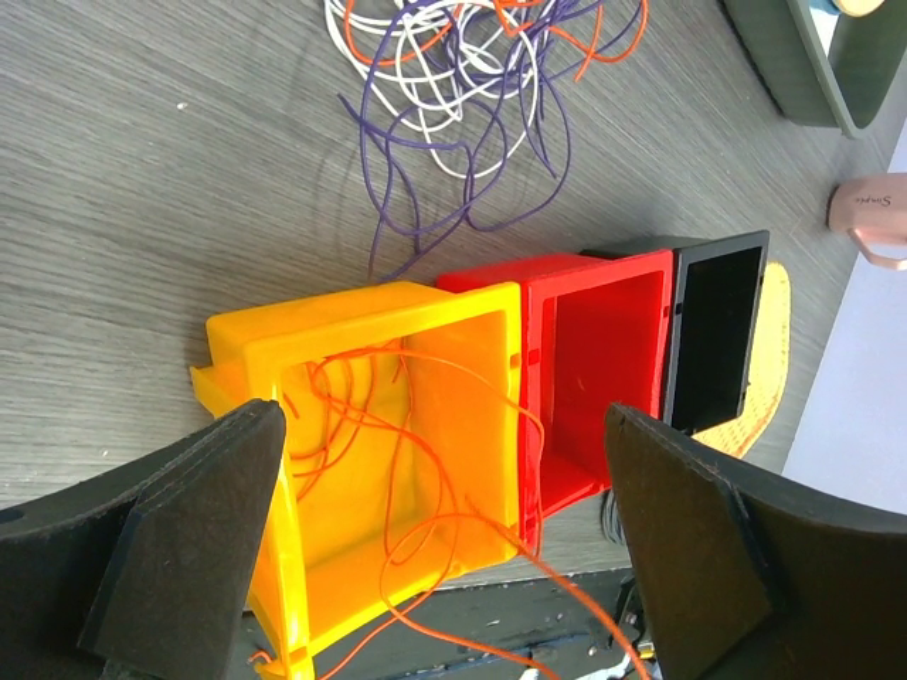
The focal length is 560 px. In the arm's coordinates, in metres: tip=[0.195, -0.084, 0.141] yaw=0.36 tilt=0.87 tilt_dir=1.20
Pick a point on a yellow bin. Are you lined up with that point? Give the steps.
Yellow bin: at (319, 558)
Going straight down, the gripper lands at: (344, 362)
Error right in the picture ≈ 0.020 m (measured in the arm's xy plane; from this camera angle, the point appears left of the landing spot)
Error up in the picture ≈ -0.134 m
Picture right, in the arm's axes = (cos(yaw), sin(yaw)) = (cos(0.36), sin(0.36)) = (0.936, 0.352)
Picture up, in the arm's axes = (-sin(yaw), cos(yaw)) = (-0.352, 0.936)
Move = error right × picture right + error up × picture up = 0.020 × (0.936, 0.352) + (-0.134) × (-0.352, 0.936) = (0.066, -0.118) m
New position = tip + move = (0.195, -0.084) + (0.066, -0.118) = (0.261, -0.202) m
Distance to move = √(0.066² + (-0.118)²) = 0.135 m
Lined up (within 0.02 m)? 0.135 ≥ 0.02, so no
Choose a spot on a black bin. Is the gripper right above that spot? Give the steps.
Black bin: at (719, 272)
Going straight down, the gripper lands at: (344, 362)
Error right in the picture ≈ 0.317 m
Error up in the picture ≈ 0.000 m
Picture right, in the arm's axes = (cos(yaw), sin(yaw)) = (cos(0.36), sin(0.36)) = (0.936, 0.352)
Picture up, in the arm's axes = (-sin(yaw), cos(yaw)) = (-0.352, 0.936)
Move = error right × picture right + error up × picture up = 0.317 × (0.936, 0.352) + 0.000 × (-0.352, 0.936) = (0.297, 0.112) m
New position = tip + move = (0.195, -0.084) + (0.297, 0.112) = (0.492, 0.028) m
Distance to move = √(0.297² + 0.112²) = 0.317 m
Lined up (within 0.02 m)? 0.317 ≥ 0.02, so no
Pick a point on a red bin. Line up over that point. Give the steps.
Red bin: at (597, 315)
Going straight down, the gripper lands at: (344, 362)
Error right in the picture ≈ 0.201 m
Error up in the picture ≈ -0.019 m (measured in the arm's xy plane; from this camera angle, the point appears above the landing spot)
Picture right, in the arm's axes = (cos(yaw), sin(yaw)) = (cos(0.36), sin(0.36)) = (0.936, 0.352)
Picture up, in the arm's axes = (-sin(yaw), cos(yaw)) = (-0.352, 0.936)
Move = error right × picture right + error up × picture up = 0.201 × (0.936, 0.352) + (-0.019) × (-0.352, 0.936) = (0.195, 0.053) m
New position = tip + move = (0.195, -0.084) + (0.195, 0.053) = (0.390, -0.031) m
Distance to move = √(0.195² + 0.053²) = 0.202 m
Lined up before moving (within 0.02 m)? 0.202 ≥ 0.02, so no
